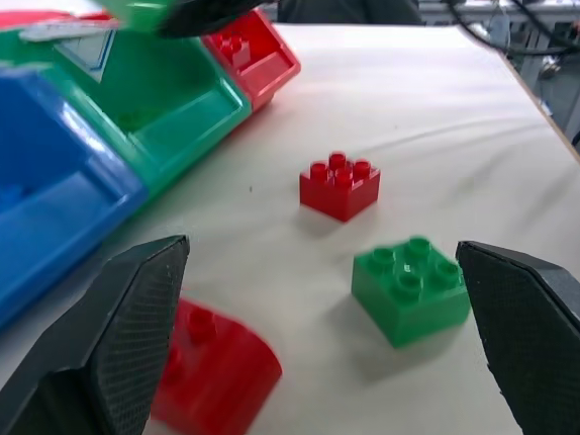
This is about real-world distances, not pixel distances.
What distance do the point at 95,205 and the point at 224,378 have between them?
8.9 cm

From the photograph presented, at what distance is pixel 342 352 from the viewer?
13.7 cm

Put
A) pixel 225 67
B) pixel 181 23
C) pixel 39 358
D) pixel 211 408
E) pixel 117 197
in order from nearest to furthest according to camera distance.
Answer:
pixel 39 358
pixel 211 408
pixel 117 197
pixel 181 23
pixel 225 67

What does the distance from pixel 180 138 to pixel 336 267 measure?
4.19 inches

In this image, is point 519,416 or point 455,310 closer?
point 519,416

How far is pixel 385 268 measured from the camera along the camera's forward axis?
14.2 centimetres

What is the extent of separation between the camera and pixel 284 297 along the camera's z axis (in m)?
0.160

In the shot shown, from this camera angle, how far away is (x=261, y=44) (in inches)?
14.23

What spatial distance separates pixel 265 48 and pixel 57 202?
26.9cm

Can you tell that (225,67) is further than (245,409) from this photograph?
Yes

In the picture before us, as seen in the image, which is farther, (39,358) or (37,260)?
(37,260)

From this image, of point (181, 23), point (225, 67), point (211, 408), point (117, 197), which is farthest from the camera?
point (225, 67)

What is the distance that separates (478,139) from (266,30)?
205 millimetres

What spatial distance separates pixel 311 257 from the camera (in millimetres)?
182

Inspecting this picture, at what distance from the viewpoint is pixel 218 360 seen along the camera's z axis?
0.114m

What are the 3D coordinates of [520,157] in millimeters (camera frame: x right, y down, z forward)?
(154, -40, 261)

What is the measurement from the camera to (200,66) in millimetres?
268

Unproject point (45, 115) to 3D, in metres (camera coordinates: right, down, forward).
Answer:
(-0.101, -0.042, 0.165)

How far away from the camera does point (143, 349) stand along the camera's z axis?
73 millimetres

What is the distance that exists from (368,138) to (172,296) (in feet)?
0.769

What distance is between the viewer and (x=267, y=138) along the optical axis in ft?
0.990

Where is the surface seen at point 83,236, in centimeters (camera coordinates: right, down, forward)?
(-7.6, 0.7, 14.6)
